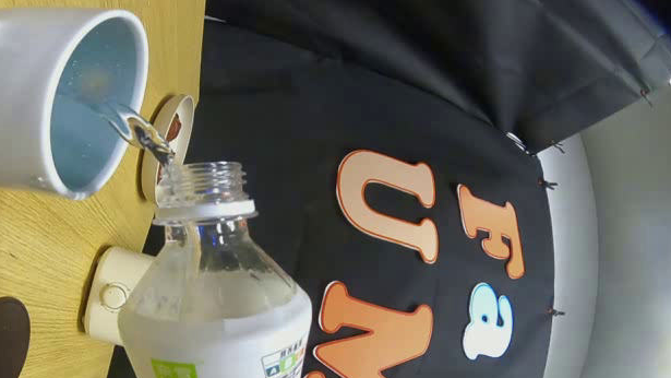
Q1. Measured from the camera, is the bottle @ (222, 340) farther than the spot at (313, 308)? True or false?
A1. false

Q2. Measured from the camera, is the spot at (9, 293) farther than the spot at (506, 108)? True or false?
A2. false

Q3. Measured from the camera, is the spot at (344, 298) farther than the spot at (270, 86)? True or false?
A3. false

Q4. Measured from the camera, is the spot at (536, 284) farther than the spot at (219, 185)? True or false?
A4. true

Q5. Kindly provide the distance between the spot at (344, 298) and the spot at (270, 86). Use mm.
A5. 616 mm

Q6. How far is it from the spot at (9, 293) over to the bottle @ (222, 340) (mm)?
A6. 221 mm

